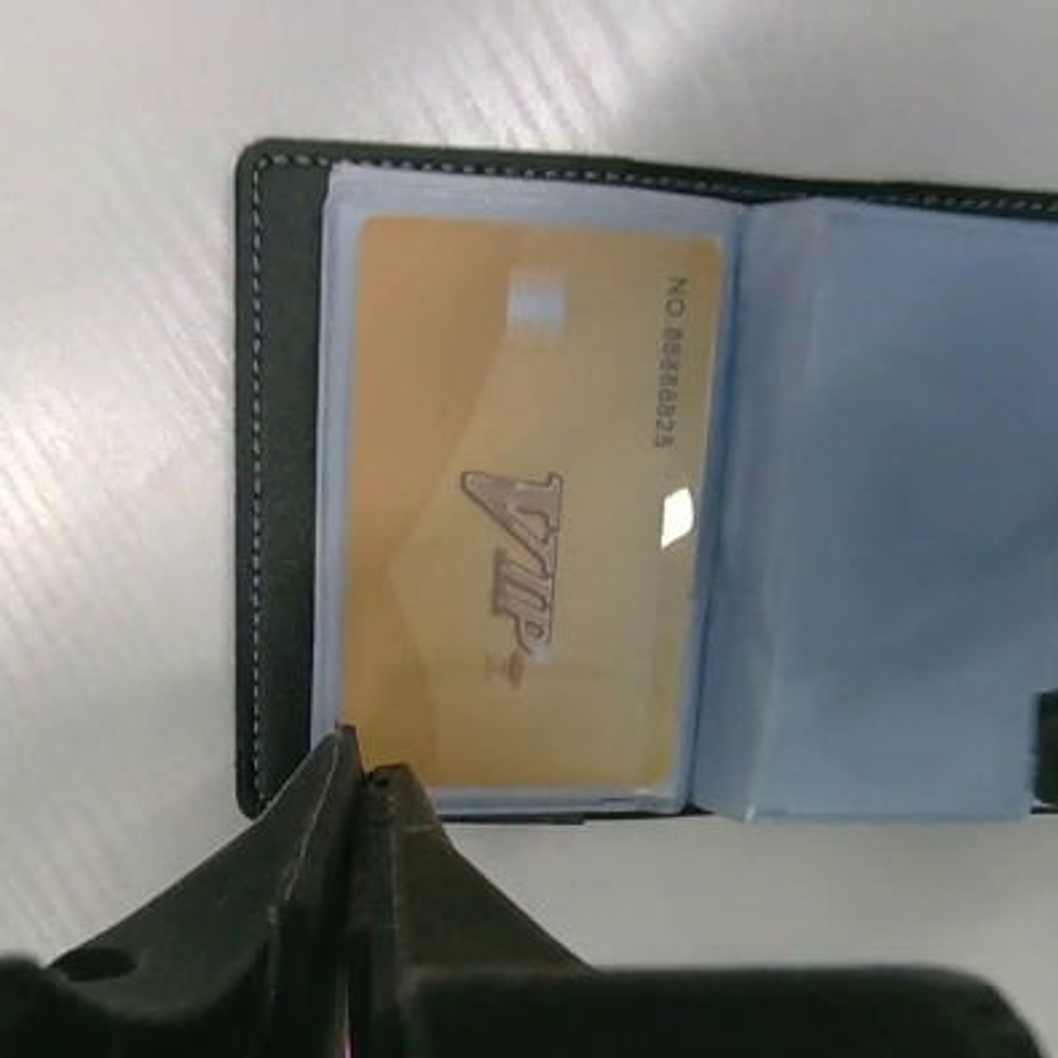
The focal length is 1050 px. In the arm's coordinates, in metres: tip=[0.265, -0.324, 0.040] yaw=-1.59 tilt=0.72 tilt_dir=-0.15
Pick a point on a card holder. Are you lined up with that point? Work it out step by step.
Card holder: pixel (282, 175)
Spot straight below the gripper: (350, 745)
Error right in the picture ≈ -0.010 m
Error up in the picture ≈ 0.087 m
Picture right, in the arm's axes = (cos(yaw), sin(yaw)) = (cos(-1.59), sin(-1.59)) = (-0.019, -1.000)
Picture up, in the arm's axes = (-sin(yaw), cos(yaw)) = (1.000, -0.019)
Move = error right · picture right + error up · picture up = -0.010 · (-0.019, -1.000) + 0.087 · (1.000, -0.019) = (0.087, 0.008) m
Goal = tip + move = (0.265, -0.324) + (0.087, 0.008) = (0.352, -0.316) m
Length of the move = √(0.087² + 0.008²) = 0.087 m
Lined up (within 0.02 m)? 0.087 ≥ 0.02, so no
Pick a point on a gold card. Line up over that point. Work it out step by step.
Gold card: pixel (534, 381)
Spot straight below the gripper: (350, 745)
Error right in the picture ≈ 0.027 m
Error up in the picture ≈ 0.058 m
Picture right, in the arm's axes = (cos(yaw), sin(yaw)) = (cos(-1.59), sin(-1.59)) = (-0.019, -1.000)
Picture up, in the arm's axes = (-sin(yaw), cos(yaw)) = (1.000, -0.019)
Move = error right · picture right + error up · picture up = 0.027 · (-0.019, -1.000) + 0.058 · (1.000, -0.019) = (0.057, -0.028) m
Goal = tip + move = (0.265, -0.324) + (0.057, -0.028) = (0.322, -0.352) m
Length of the move = √(0.057² + (-0.028)²) = 0.064 m
Lined up to begin with (within 0.02 m)? 0.064 ≥ 0.02, so no
